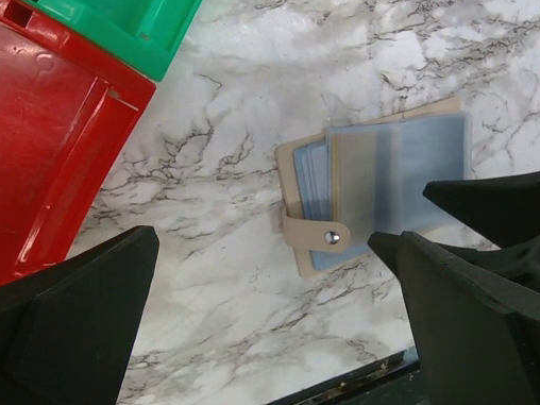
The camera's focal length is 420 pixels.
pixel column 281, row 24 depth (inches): 10.1
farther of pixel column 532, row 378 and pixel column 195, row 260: pixel column 195, row 260
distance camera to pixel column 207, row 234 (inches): 11.0
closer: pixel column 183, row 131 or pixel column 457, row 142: pixel column 183, row 131
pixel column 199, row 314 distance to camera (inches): 11.6
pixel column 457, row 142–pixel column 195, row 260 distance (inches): 8.7
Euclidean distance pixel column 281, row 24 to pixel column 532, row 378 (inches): 9.4
